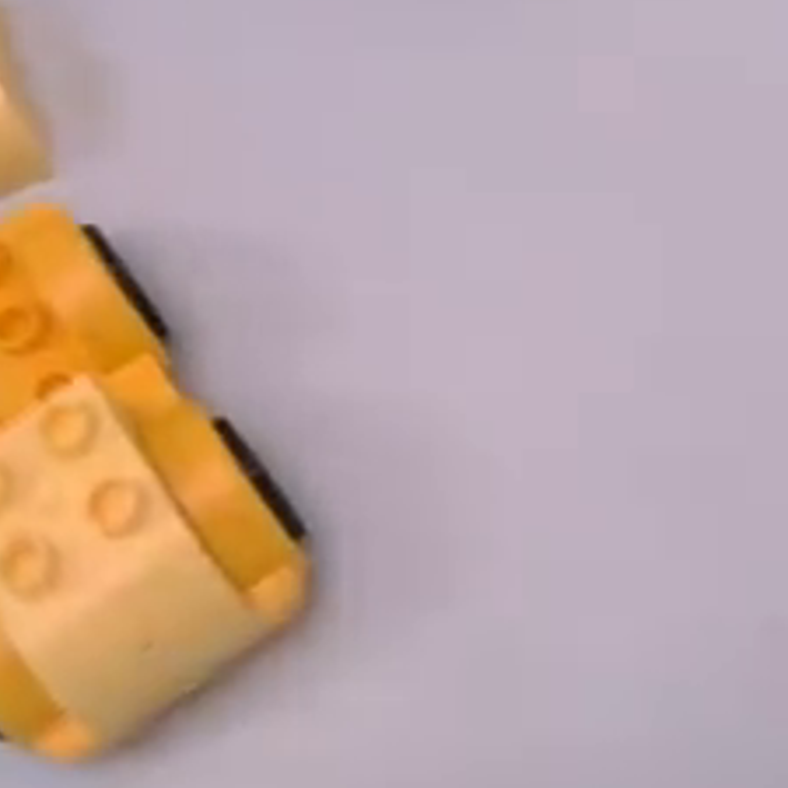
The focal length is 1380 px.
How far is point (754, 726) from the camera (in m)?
0.239
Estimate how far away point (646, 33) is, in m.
0.297
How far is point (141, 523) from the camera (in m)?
0.218
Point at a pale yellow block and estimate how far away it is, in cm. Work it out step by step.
Position in the image: (113, 604)
Edges: (0, 627), (173, 501)
Apparent size = sqrt((173 - 0)**2 + (627 - 501)**2) = 214 px
Physical size ~ 3.2 cm
Depth = focal length * physical size / apparent size = 1380 * 3.2 / 214 = 20.6 cm
